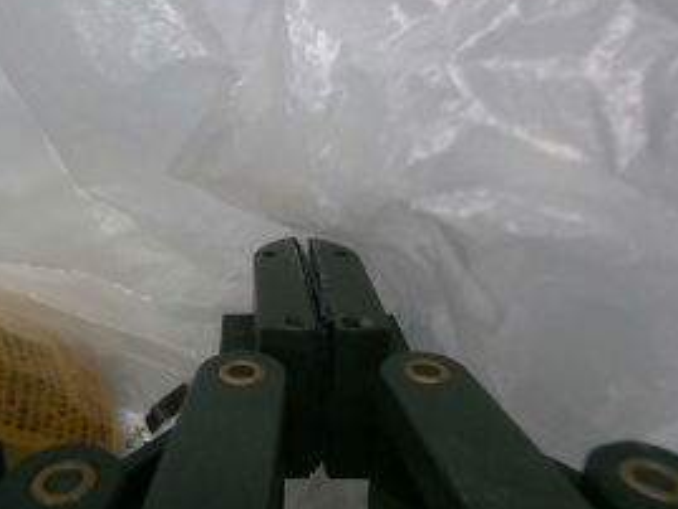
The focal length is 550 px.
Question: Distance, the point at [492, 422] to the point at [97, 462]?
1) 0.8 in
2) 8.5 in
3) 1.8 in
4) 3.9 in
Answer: 3)

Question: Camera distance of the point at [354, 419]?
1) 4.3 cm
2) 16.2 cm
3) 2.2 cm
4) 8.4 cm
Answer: 4)

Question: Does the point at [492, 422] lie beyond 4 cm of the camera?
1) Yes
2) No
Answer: 1)

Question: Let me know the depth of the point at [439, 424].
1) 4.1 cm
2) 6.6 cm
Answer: 2)

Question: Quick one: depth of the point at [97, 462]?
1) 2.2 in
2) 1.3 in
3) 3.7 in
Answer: 1)

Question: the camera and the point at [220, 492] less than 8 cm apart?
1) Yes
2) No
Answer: 1)

